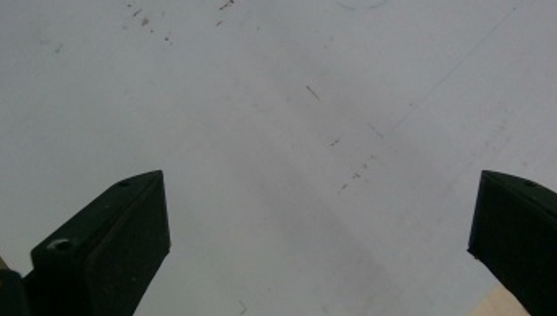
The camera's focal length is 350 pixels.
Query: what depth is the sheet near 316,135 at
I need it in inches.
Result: 9.9
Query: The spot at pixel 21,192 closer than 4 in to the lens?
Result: No.
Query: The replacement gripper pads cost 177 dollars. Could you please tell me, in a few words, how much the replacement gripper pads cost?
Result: 177 dollars
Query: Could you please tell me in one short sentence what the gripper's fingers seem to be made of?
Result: They seem to be made of plastic, though the photo alone can't confirm it.
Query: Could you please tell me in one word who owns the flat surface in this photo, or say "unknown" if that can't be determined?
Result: Unknown
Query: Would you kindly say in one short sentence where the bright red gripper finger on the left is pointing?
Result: The gripper finger on the left is actually black, not red, and it points up and inward.
